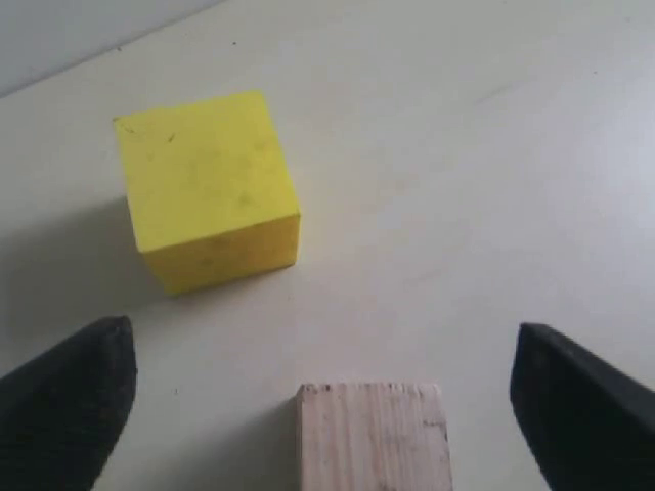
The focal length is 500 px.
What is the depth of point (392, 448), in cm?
17.0
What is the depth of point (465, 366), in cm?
23.2
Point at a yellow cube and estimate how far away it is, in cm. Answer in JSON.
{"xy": [215, 210], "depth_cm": 18.7}
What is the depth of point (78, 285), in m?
0.229
